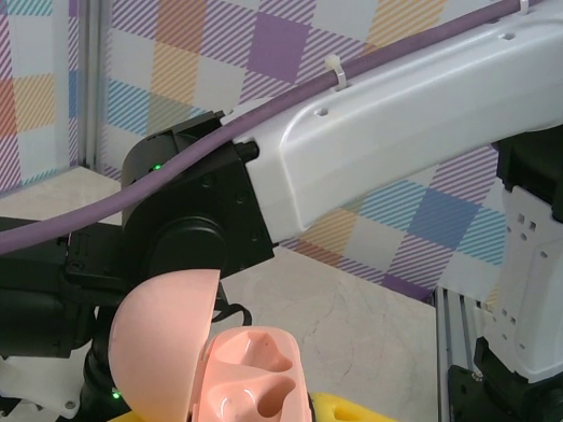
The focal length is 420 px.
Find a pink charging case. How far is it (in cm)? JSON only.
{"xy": [239, 382], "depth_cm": 7.6}
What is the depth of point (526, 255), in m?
0.31
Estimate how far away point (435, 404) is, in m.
0.52
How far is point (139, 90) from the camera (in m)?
0.80
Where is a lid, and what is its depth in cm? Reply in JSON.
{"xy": [163, 320], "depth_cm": 6.8}
